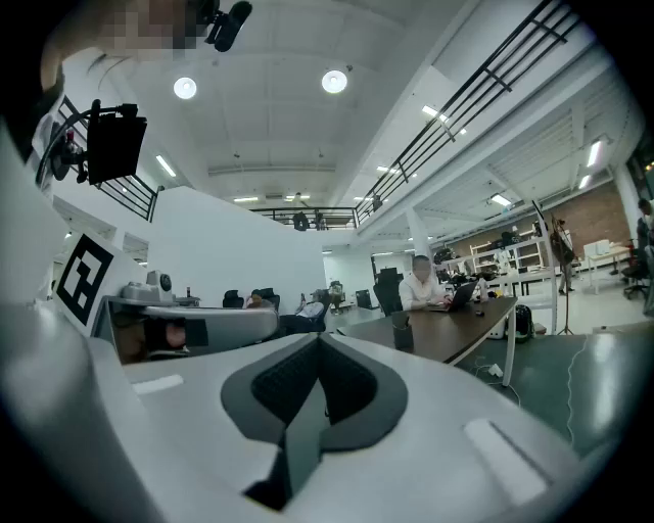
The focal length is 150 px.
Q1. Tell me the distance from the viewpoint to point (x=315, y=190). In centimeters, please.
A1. 749.1 cm

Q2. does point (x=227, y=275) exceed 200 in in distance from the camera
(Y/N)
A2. N

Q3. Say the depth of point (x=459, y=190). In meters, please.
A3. 2.588 m

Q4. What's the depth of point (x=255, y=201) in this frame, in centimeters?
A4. 700.4 cm

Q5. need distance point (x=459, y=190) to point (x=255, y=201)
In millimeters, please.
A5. 7846 mm

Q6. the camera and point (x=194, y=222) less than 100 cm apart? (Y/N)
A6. N

